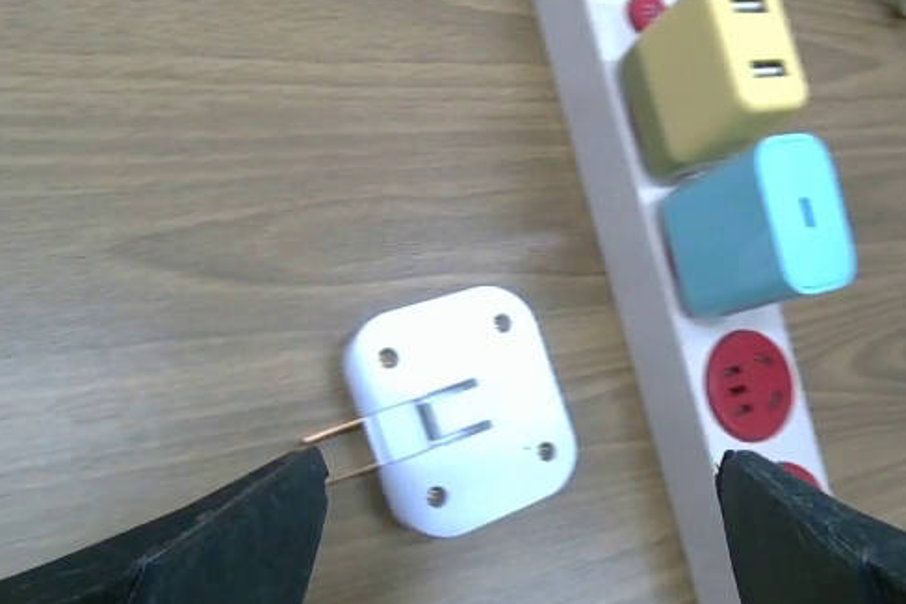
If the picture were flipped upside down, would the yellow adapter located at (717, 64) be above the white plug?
no

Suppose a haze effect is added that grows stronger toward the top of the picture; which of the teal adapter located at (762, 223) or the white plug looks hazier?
the teal adapter

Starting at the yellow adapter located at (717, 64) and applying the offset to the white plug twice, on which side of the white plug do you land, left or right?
left

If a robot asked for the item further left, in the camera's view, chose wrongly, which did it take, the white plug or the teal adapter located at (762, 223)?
the teal adapter

